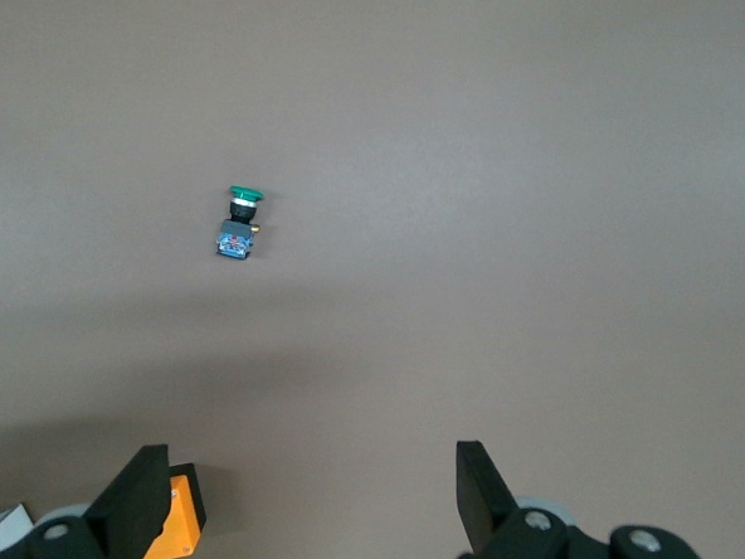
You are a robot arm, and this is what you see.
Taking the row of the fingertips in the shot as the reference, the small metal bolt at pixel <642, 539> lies below it.
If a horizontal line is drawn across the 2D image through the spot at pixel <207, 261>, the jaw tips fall below it.
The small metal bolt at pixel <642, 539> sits 10 cm from the gripper's fingertips.
